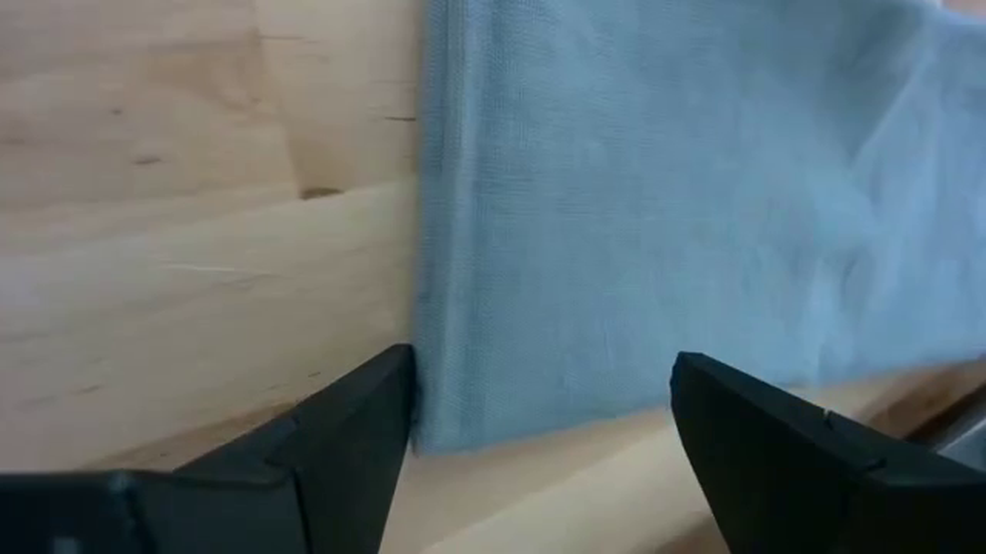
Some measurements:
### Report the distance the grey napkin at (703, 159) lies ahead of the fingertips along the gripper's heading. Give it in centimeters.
3.9 cm

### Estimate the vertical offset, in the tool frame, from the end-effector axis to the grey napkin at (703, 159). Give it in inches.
1.6 in up

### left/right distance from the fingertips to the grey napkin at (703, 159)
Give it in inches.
1.7 in right

